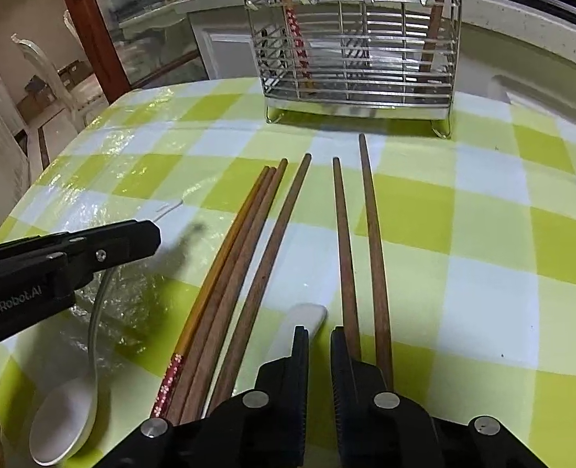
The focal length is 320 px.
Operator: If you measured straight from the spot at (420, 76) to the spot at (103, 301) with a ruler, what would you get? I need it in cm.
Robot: Around 27.1 centimetres.
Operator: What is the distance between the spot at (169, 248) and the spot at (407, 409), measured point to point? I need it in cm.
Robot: Straight line: 17.8 centimetres.
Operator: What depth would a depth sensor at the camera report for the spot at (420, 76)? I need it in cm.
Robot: 20.3 centimetres, roughly.
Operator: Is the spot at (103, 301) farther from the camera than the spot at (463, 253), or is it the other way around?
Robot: It would be the spot at (103, 301).
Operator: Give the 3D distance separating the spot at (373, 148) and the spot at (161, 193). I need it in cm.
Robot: Straight line: 17.0 centimetres.
